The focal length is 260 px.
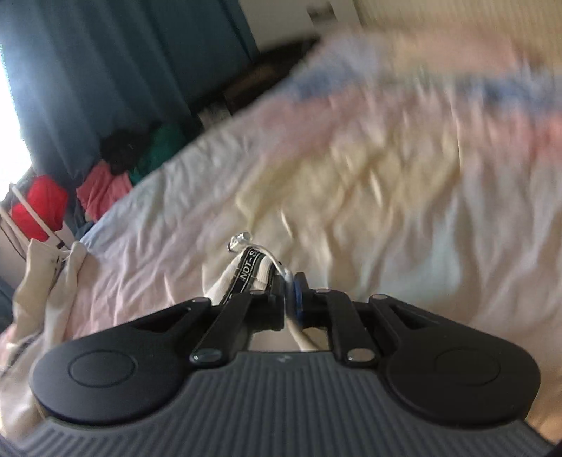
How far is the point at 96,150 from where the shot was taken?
1091mm

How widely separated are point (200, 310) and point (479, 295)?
0.647 ft

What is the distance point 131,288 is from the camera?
309 mm

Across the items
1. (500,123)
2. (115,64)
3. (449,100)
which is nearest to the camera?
(500,123)

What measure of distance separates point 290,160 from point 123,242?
12.67 inches

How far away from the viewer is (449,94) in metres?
0.39

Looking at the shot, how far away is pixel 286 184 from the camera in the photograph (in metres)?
0.35

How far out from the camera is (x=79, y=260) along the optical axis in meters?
0.39

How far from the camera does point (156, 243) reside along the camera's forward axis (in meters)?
0.36

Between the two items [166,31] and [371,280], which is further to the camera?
[166,31]

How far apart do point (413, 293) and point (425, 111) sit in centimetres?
33.2

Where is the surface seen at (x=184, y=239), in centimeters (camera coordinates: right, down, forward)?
(-14.1, 2.6, 34.6)

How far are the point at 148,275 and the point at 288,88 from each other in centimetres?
59.4

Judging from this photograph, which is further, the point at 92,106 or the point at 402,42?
the point at 92,106

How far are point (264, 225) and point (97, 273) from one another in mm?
321

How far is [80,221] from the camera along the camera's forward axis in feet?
3.31

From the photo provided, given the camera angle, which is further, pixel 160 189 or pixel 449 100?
pixel 160 189

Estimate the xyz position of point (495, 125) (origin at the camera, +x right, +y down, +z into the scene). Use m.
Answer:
(0.313, -0.144, 0.281)

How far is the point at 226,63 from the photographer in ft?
4.32

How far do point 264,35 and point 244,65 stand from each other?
228 mm

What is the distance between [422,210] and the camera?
0.789 ft

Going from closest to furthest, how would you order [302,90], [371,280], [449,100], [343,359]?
1. [343,359]
2. [371,280]
3. [449,100]
4. [302,90]

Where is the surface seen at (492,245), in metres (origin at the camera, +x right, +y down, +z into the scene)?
(0.182, 0.021, 0.179)
